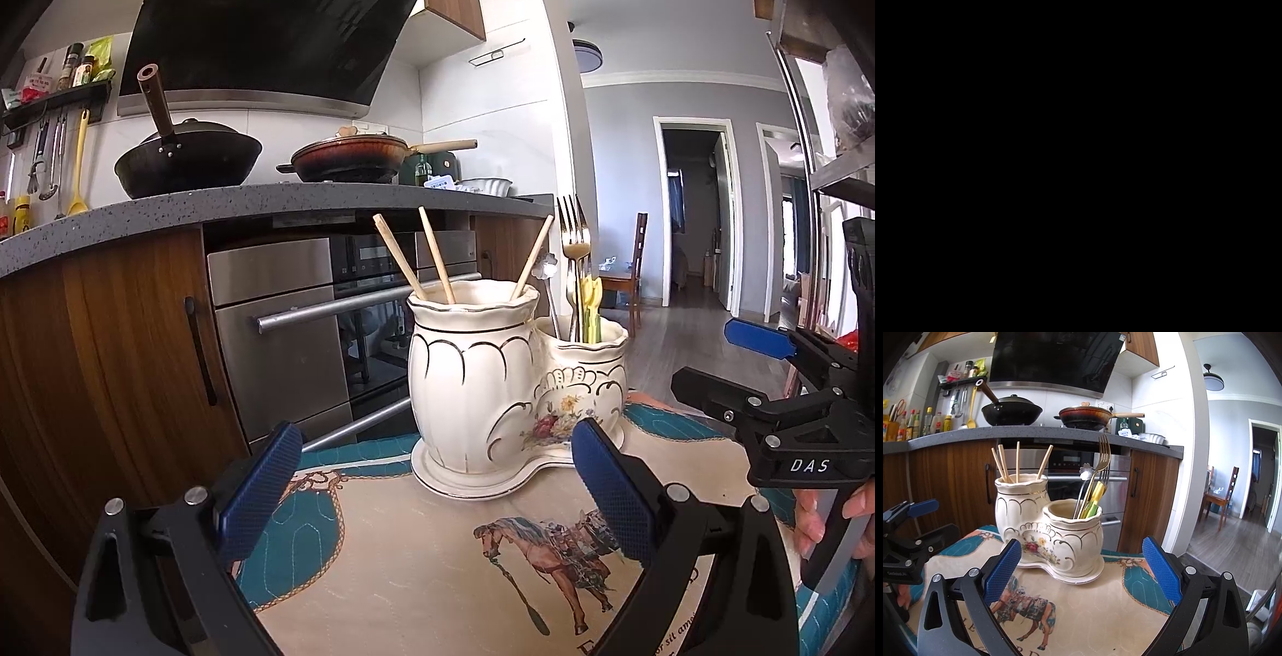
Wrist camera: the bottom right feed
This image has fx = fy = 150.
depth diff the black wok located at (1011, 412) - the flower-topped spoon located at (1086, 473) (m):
0.37
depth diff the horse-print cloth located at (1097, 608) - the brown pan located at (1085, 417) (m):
-0.60
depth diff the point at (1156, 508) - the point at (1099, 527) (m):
0.68
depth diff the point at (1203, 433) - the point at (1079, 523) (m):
0.58
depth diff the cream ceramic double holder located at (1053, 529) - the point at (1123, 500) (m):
-0.58
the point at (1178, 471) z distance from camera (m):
0.88
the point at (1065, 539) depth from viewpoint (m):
0.18
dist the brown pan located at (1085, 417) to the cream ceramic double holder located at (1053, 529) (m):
0.75
